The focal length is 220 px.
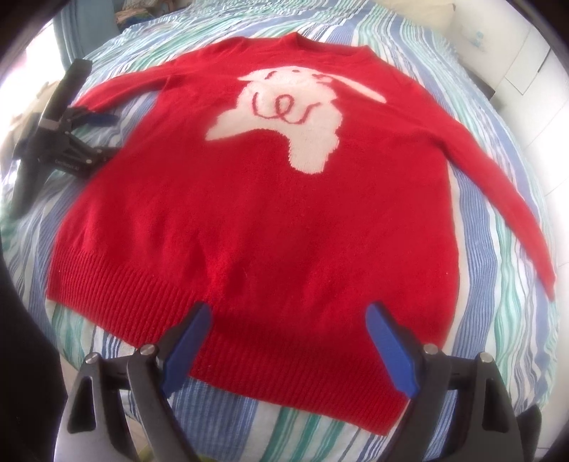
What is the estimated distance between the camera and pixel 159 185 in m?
0.147

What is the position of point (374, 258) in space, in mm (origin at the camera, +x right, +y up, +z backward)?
(58, -10, -138)

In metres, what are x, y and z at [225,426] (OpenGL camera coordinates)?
(-0.041, -0.120, -0.102)

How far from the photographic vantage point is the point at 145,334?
0.108 metres

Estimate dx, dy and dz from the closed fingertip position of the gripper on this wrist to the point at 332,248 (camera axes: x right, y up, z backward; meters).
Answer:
(0.028, 0.033, -0.009)

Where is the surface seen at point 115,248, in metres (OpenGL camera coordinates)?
(-0.126, -0.003, -0.125)

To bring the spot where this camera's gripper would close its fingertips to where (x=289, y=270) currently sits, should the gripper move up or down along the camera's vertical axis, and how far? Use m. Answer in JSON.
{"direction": "up", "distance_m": 0.021}

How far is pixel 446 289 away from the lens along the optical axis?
0.133 m

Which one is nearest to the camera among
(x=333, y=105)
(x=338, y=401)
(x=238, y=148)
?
(x=338, y=401)

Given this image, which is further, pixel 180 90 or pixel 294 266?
pixel 180 90

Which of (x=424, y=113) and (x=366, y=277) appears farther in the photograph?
(x=424, y=113)

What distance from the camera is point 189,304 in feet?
0.394

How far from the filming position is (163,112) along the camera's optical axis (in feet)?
0.606

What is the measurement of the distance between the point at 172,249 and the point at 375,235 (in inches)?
5.41

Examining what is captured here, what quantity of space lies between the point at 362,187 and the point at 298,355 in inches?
4.98

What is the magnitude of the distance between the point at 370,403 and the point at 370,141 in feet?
0.705

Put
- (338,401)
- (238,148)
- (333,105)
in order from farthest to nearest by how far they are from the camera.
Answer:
(333,105) → (238,148) → (338,401)

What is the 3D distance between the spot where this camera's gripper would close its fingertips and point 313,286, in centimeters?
1.8

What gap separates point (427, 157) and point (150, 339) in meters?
0.285

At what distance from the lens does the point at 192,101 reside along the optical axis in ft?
0.627

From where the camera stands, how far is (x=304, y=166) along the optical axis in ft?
0.523

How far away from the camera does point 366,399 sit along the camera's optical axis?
0.110 m

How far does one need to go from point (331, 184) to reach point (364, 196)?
2.7 cm

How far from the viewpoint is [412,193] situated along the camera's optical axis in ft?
0.529

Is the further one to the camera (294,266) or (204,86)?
(204,86)

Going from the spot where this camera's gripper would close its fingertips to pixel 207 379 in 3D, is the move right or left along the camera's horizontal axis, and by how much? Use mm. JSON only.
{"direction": "left", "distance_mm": 49}

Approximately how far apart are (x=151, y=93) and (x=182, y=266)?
264 millimetres
